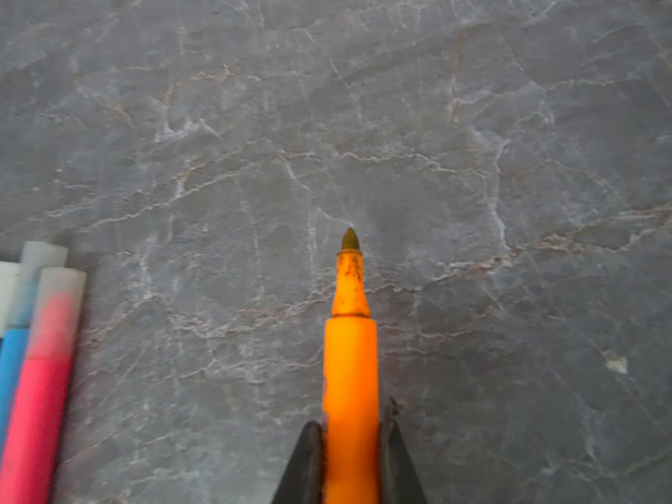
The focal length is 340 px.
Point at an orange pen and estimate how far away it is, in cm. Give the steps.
Position in the image: (351, 391)
Endpoints: (323, 395), (378, 395)
Apparent size = 378 - 323 = 55 px
Real size ≈ 1.4 cm
Distance = focal length * real size / apparent size = 340 * 1.4 / 55 = 8.7 cm
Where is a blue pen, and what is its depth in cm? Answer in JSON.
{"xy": [41, 254], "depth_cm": 15.9}
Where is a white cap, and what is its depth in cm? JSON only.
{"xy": [0, 271], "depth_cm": 15.4}
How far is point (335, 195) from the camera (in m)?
0.141
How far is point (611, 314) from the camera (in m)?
0.108
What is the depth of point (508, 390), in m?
0.109
